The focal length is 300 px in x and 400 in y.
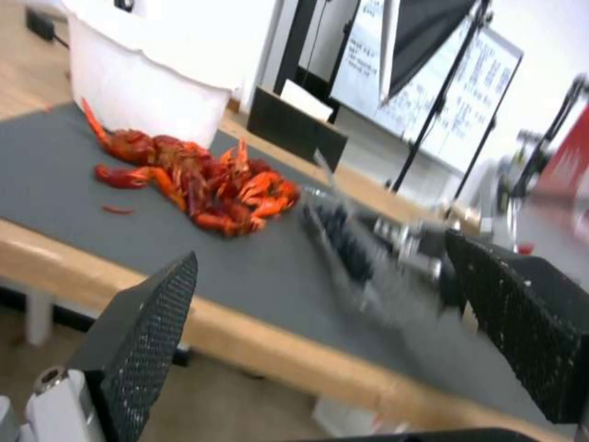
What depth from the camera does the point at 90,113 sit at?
0.339 metres

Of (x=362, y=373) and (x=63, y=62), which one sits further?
(x=63, y=62)

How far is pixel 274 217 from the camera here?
0.403 metres

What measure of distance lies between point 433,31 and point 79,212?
1.155 m

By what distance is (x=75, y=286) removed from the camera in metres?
0.209

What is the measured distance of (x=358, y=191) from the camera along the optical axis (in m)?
0.718

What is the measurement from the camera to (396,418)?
262 mm

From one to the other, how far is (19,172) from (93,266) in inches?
4.35

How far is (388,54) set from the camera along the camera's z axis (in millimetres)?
1014

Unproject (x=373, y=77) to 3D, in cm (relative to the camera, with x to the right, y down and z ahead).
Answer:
(66.7, -91.4, 248.0)

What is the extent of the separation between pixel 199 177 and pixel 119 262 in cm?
12.2

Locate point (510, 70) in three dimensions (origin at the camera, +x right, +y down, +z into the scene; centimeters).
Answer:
(190.6, -101.0, 261.5)

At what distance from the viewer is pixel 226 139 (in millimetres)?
570

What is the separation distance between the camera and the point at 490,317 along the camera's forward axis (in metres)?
0.095

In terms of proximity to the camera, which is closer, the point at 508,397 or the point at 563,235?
the point at 508,397

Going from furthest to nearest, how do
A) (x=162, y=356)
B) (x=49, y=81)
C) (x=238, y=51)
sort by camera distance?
(x=238, y=51) > (x=49, y=81) > (x=162, y=356)

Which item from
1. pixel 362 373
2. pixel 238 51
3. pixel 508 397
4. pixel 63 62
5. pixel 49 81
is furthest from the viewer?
pixel 238 51

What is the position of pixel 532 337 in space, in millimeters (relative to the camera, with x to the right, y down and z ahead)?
(62, 22, 77)

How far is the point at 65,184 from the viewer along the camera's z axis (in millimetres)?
266

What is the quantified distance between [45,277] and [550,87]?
140.94 inches

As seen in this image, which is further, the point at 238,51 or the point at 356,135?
the point at 356,135

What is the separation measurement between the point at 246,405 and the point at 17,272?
102.0cm

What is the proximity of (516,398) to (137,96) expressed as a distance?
509 mm
